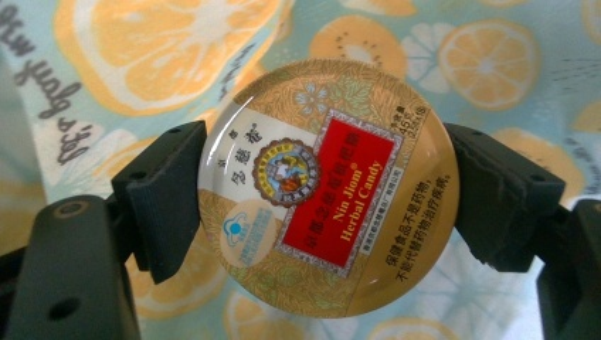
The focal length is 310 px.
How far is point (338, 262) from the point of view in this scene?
0.077m

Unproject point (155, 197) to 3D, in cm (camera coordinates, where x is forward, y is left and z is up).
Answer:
(6.7, 3.2, -0.6)

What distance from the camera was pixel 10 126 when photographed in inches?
4.90

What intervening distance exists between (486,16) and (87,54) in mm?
196

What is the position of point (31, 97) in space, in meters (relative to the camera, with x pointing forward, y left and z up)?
(0.129, 0.113, 0.031)

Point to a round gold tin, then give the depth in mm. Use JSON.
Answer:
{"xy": [326, 191], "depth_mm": 76}

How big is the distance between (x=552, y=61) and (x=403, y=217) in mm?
139

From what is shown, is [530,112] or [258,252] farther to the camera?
[530,112]

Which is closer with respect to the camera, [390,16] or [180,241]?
[180,241]

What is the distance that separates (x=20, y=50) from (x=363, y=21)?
0.517 feet

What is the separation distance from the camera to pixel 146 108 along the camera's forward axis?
0.132 meters

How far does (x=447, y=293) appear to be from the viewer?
0.404ft

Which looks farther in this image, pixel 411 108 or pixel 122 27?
pixel 122 27

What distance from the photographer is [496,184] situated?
72 mm

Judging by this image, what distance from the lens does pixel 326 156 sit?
76 millimetres

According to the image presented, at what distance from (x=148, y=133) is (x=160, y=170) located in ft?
0.227

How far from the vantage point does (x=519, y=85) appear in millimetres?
153

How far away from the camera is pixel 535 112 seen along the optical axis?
150mm
